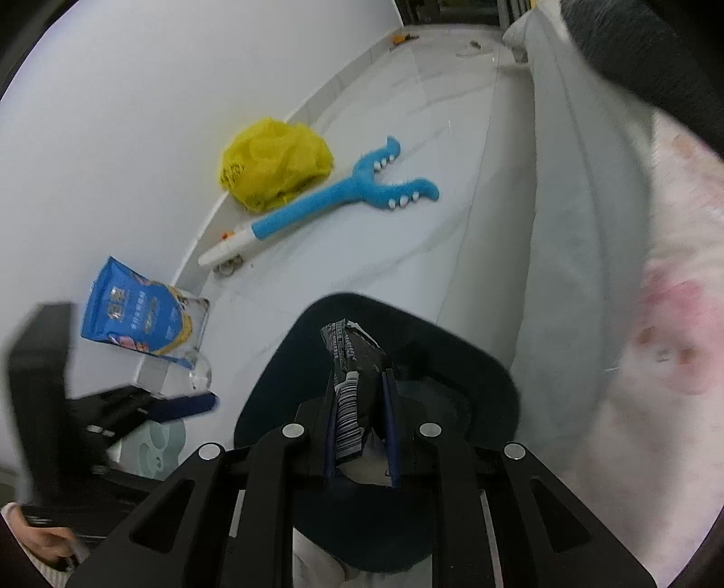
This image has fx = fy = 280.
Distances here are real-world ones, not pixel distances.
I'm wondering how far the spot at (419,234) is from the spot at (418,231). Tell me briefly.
0.3 in
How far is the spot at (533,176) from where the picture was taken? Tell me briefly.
21.4 in, roughly.
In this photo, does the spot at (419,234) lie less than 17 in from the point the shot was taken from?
No
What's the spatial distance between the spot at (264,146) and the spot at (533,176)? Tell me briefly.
Looks like 28.9 in.
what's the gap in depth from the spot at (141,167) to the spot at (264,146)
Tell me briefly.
Something like 6.7 in.
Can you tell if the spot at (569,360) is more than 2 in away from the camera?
Yes
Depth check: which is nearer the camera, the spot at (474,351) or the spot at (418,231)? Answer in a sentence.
The spot at (474,351) is in front.
